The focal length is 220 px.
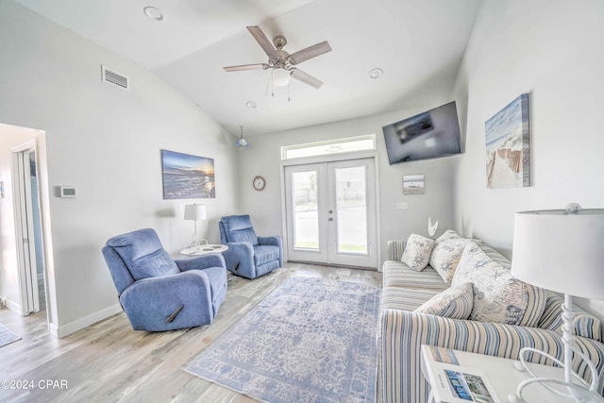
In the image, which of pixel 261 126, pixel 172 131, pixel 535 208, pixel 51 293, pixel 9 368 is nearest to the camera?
pixel 535 208

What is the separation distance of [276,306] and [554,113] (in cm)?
281

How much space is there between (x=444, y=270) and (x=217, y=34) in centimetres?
345

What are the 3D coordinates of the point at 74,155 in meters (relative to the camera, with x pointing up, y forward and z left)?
(0.49, 2.28, 2.40)

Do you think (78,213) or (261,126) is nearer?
(78,213)

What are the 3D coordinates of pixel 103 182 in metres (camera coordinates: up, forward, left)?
(0.22, 2.50, 2.29)

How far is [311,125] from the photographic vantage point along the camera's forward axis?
4.06 m

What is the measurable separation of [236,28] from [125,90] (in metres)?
1.62

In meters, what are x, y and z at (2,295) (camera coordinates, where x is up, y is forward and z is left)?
(-1.19, 2.72, 3.77)

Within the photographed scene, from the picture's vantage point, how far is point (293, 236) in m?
4.38

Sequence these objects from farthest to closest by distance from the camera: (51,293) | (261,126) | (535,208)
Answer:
(261,126) > (51,293) > (535,208)

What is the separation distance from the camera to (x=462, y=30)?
7.43ft

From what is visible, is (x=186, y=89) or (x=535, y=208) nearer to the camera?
(x=535, y=208)

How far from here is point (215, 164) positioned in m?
4.12

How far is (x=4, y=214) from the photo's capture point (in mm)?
2607

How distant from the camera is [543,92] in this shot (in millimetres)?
1278

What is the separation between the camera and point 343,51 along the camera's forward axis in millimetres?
2516

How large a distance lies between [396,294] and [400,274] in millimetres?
482

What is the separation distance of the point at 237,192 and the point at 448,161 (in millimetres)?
3909

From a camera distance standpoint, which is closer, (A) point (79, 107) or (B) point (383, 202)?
(A) point (79, 107)

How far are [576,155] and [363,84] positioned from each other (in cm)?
243

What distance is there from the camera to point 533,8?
52.6 inches

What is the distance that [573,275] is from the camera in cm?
64
